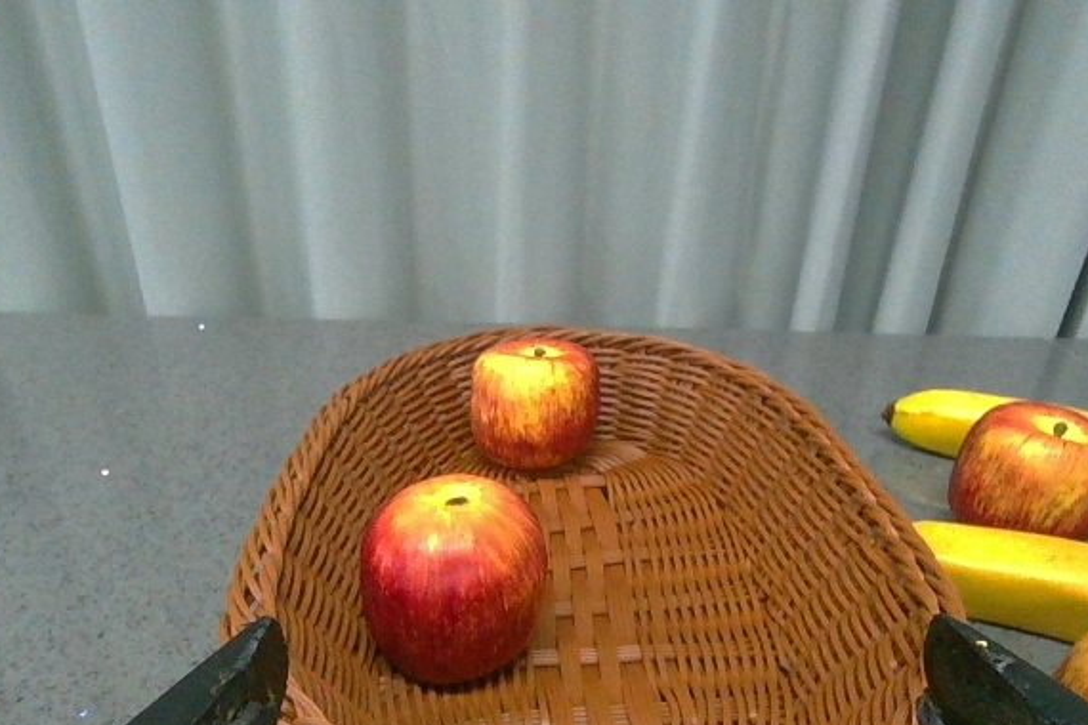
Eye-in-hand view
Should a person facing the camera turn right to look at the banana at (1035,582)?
no
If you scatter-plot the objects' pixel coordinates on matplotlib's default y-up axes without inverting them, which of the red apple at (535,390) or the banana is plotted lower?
the red apple
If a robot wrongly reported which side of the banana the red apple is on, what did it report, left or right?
right
